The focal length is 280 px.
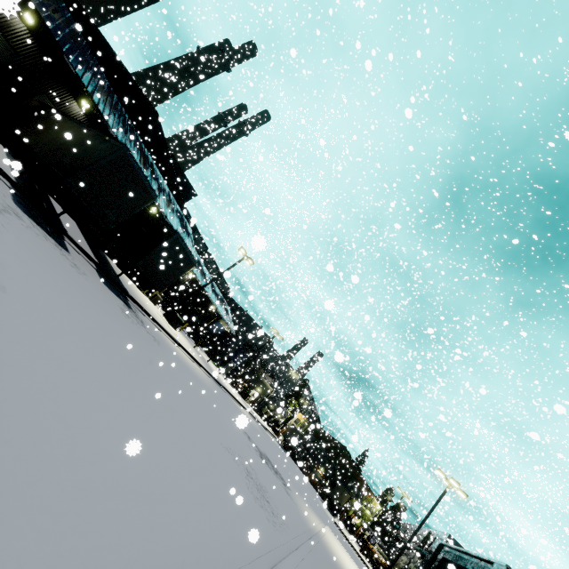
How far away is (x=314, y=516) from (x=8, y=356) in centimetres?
2861

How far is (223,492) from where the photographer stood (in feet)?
28.8

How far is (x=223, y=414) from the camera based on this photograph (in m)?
19.4

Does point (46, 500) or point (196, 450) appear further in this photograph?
point (196, 450)

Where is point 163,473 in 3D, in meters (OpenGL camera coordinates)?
(-2.65, -4.13, -6.22)

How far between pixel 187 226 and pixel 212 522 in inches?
1168

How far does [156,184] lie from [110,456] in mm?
24932

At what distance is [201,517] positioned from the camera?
250 inches

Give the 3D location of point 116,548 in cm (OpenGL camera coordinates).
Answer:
(-218, -344, -370)

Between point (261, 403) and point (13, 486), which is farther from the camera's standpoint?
point (261, 403)

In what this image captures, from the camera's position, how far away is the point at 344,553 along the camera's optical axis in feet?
74.2

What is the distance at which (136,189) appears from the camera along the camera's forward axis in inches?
515

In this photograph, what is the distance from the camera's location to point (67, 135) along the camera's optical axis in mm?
7637

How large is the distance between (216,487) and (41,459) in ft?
20.7

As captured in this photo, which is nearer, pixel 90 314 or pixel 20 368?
pixel 20 368

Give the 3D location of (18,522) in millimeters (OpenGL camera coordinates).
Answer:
(-2669, -2384, -2852)

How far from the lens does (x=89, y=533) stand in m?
3.50

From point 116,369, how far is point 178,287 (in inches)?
1530

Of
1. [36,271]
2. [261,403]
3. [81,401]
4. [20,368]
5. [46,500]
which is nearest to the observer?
[46,500]

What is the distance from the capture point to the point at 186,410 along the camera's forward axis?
11586 mm

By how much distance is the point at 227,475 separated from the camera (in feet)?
34.0

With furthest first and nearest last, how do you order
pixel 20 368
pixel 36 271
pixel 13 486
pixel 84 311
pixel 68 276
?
pixel 68 276 > pixel 84 311 > pixel 36 271 > pixel 20 368 > pixel 13 486

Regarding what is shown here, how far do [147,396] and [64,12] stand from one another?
81.3 feet
